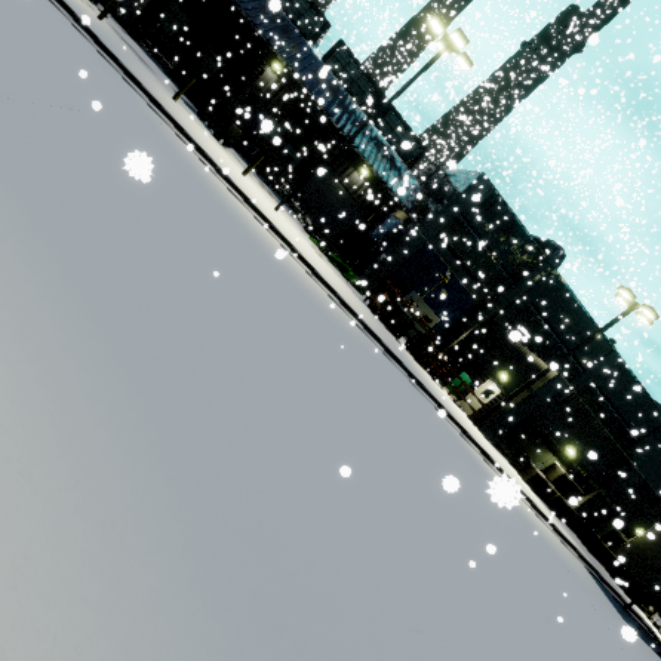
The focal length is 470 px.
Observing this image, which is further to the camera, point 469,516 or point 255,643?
point 469,516

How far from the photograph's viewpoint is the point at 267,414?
18.1 feet

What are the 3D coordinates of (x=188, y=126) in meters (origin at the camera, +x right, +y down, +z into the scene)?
(-5.17, -7.42, 16.48)

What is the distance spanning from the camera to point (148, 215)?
689 cm

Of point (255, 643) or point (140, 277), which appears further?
point (140, 277)

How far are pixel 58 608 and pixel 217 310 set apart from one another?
4660mm

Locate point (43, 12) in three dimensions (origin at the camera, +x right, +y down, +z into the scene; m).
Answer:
(-7.22, -8.01, 10.95)

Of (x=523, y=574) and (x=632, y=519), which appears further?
(x=632, y=519)

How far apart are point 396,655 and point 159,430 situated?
9.37 feet

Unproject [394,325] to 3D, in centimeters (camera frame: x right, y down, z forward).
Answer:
(310, -32, 2405)

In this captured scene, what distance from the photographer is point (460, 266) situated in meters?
31.3

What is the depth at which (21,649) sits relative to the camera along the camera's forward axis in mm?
1882

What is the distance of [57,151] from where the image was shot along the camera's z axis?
5.63 metres

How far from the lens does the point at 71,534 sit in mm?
2407

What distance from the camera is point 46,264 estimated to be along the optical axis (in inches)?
149

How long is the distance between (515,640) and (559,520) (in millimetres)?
23128

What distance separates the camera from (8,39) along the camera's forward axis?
282 inches

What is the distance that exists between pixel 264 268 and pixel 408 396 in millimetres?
7191

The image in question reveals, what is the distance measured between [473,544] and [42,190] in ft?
29.9

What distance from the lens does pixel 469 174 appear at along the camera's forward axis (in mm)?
31350

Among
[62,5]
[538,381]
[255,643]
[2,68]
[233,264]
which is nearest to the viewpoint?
[255,643]

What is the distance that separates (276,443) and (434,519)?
4.38 metres

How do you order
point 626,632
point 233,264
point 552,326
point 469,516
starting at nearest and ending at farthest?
point 626,632 < point 233,264 < point 469,516 < point 552,326
